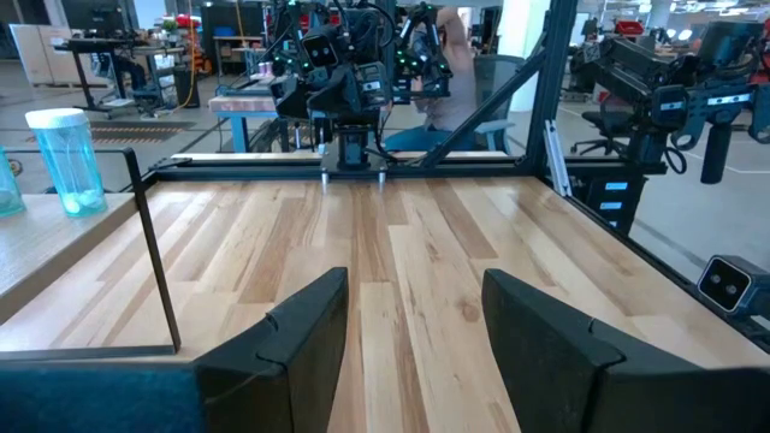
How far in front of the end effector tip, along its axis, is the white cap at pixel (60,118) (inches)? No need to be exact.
Along where the gripper points, the separation between its tips and the white cap at pixel (60,118) is 5 inches.
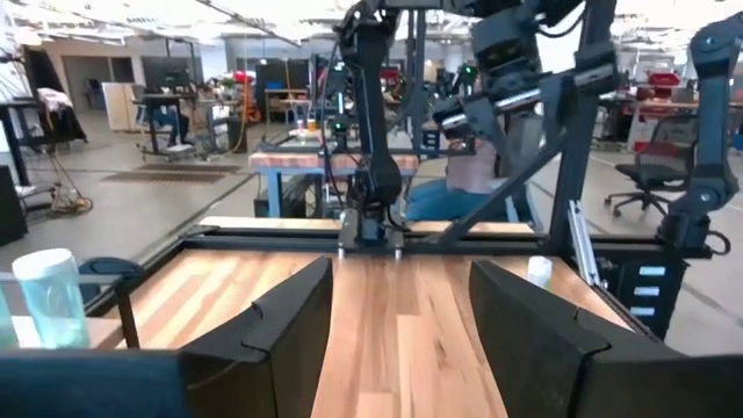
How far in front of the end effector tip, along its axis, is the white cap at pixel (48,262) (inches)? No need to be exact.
Along where the gripper points, the separation between its tips and the white cap at pixel (48,262) is 4 inches.
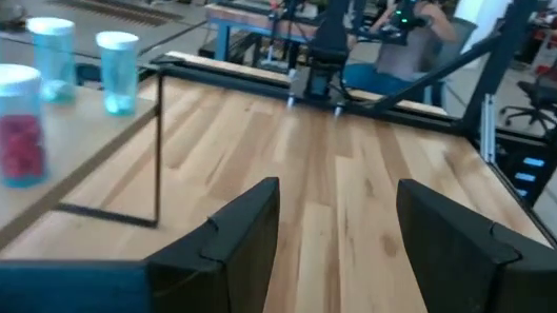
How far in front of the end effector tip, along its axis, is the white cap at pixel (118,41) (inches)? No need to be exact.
Along where the gripper points, the separation between its tips and the white cap at pixel (118,41) is 6 inches.
